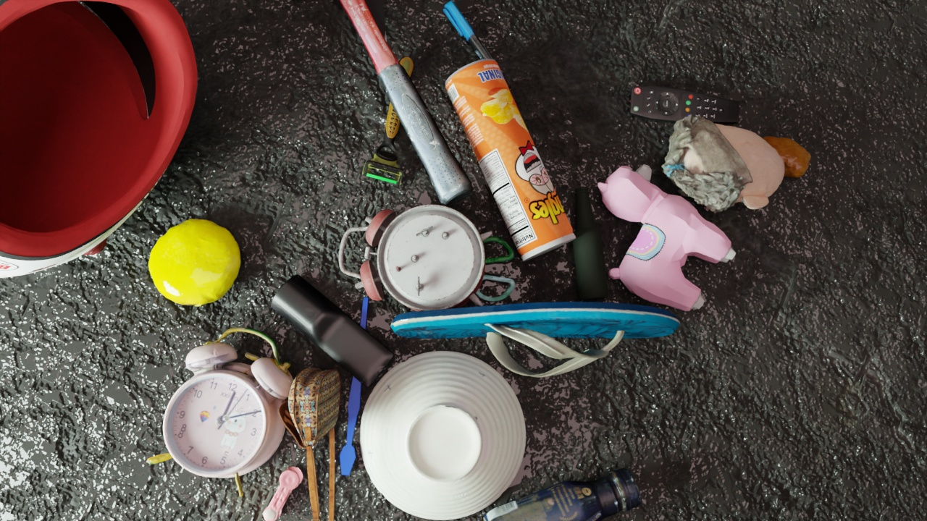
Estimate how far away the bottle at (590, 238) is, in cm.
72.4
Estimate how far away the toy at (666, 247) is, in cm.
70.9
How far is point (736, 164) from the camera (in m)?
0.683
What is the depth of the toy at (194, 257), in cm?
70.0
